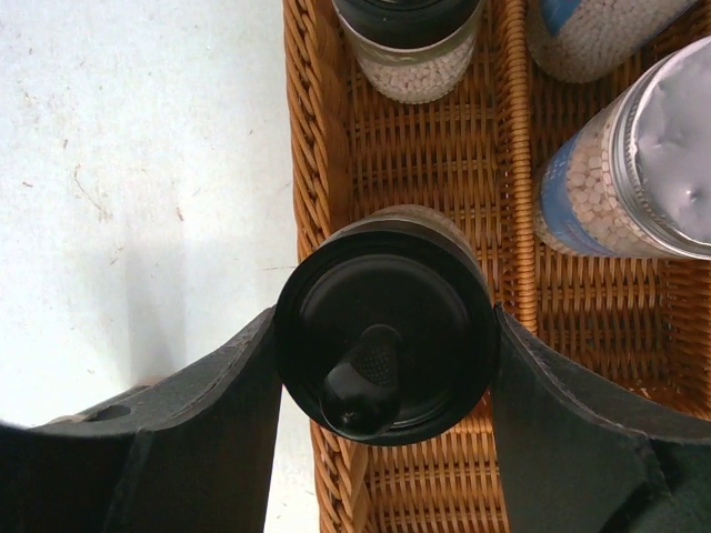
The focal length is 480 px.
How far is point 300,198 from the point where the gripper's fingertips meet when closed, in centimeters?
10.0

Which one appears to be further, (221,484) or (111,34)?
(111,34)

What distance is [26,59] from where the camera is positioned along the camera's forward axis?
318 millimetres

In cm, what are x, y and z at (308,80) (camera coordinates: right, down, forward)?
(-2.2, -8.8, 22.8)

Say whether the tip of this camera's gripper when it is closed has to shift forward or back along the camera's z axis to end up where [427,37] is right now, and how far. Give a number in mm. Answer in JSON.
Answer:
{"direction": "forward", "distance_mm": 28}

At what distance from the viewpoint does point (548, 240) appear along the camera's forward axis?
0.794 ft

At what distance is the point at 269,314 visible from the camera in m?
0.135

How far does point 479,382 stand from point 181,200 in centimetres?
23.9

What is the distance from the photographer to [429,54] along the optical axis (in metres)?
0.190

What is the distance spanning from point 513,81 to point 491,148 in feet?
0.187

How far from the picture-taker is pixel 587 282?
258mm

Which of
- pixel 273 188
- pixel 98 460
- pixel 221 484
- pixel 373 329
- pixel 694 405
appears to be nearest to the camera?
pixel 98 460

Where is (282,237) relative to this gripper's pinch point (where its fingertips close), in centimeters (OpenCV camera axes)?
(-5.4, -3.5, 14.6)

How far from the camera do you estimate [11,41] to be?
320mm

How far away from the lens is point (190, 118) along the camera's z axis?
0.990ft

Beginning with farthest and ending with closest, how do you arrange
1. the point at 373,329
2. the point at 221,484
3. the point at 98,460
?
the point at 373,329 > the point at 221,484 > the point at 98,460

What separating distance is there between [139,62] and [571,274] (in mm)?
290

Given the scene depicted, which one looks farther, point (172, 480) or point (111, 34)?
point (111, 34)

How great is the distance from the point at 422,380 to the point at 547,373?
0.040 meters

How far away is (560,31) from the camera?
0.690 ft

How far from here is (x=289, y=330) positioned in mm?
131

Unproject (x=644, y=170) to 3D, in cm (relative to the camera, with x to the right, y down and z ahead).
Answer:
(7.3, -2.4, 11.4)

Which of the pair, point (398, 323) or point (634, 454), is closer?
point (634, 454)

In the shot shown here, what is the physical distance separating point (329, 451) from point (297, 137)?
0.150m

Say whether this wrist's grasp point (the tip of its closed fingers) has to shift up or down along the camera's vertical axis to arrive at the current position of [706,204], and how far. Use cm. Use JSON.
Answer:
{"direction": "up", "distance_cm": 3.2}

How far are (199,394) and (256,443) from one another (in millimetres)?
31

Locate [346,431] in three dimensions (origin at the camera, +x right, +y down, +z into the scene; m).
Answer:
(-0.002, 0.034, 0.099)
